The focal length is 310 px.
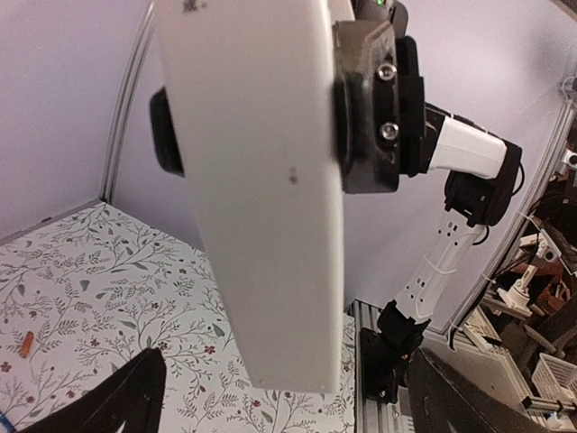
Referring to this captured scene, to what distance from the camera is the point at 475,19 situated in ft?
1.647

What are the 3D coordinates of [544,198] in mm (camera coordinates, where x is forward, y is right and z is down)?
(575, 641, -33)

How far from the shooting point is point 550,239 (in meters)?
0.513

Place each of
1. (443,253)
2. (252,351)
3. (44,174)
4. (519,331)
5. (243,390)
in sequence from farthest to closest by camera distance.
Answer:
(519,331) → (44,174) → (443,253) → (243,390) → (252,351)

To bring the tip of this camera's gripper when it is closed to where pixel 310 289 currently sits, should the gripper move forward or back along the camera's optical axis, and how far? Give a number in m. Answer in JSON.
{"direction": "back", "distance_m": 0.031}

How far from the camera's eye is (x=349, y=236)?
709 millimetres

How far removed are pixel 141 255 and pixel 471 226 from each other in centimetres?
60.8

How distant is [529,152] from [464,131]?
19.54 inches

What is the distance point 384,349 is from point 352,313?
0.586 ft

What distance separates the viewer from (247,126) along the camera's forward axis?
46mm

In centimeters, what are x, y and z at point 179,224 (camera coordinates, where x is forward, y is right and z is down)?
(75.9, -27.2, 3.1)

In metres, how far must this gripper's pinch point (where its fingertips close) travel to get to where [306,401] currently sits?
0.405

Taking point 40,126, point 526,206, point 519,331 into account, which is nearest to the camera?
point 40,126

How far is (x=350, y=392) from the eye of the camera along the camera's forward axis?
0.459 meters

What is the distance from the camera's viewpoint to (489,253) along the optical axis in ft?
2.104

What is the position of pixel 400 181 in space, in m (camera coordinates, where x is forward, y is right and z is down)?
(0.652, 0.256, -0.068)

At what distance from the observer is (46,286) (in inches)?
15.74

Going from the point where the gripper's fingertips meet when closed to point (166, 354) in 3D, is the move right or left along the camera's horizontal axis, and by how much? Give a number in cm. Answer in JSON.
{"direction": "left", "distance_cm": 17.9}

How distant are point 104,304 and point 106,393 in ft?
1.525

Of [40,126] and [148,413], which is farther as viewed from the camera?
[40,126]

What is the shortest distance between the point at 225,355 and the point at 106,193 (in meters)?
0.585

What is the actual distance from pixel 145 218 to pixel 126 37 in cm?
47.5

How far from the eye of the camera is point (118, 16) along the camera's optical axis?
528 mm

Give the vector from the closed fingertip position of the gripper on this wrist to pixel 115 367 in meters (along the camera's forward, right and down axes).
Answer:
(0.251, -0.235, 0.162)

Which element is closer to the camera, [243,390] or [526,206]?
[243,390]

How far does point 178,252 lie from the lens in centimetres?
66.5

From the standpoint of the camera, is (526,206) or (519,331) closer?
(526,206)
